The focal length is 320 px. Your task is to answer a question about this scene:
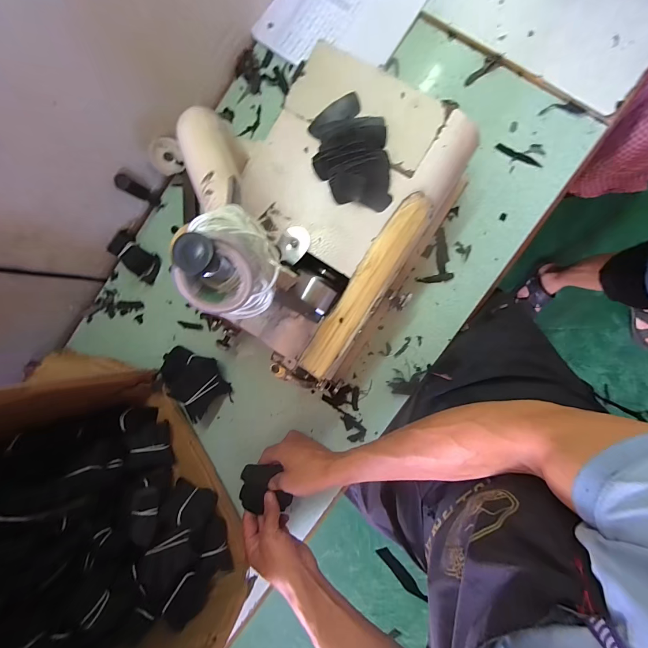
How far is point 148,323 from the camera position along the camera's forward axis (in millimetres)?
563

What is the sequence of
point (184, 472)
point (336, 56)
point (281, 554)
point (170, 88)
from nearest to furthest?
point (336, 56)
point (281, 554)
point (170, 88)
point (184, 472)

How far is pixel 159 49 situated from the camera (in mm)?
424

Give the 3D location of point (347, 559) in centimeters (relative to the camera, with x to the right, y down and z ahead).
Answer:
(9.9, 97.5, 133.1)

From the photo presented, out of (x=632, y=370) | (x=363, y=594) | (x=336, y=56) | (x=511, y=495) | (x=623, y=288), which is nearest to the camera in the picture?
(x=511, y=495)

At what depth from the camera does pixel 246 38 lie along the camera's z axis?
51.8 cm

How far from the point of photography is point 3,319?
0.497 m

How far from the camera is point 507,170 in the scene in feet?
1.590

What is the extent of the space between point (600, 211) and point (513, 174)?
94.4 cm

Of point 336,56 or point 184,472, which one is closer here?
point 336,56

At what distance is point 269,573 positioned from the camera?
0.416m

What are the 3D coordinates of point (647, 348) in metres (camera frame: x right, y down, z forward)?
(1.146, 0.087, 1.138)

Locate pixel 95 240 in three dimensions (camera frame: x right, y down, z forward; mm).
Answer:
(-365, -134, 514)

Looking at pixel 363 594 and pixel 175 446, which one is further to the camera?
pixel 363 594

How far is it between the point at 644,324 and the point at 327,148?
1338mm

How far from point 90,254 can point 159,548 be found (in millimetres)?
461

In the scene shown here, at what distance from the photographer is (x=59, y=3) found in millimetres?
325

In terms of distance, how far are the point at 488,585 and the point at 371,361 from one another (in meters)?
0.312

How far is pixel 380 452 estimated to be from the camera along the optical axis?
14.88 inches

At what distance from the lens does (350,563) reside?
1331 mm

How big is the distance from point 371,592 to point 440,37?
1.722 metres

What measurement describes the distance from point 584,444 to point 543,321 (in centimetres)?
111.7

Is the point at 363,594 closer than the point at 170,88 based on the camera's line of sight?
No
